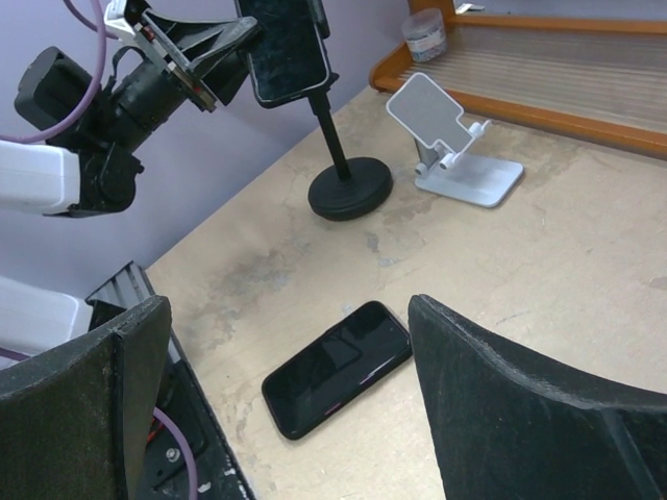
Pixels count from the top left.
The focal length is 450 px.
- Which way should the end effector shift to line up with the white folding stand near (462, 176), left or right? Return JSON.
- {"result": "right"}
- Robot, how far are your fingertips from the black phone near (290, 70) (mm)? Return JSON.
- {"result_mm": 341}
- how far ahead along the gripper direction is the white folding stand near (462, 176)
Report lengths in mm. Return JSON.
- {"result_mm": 316}
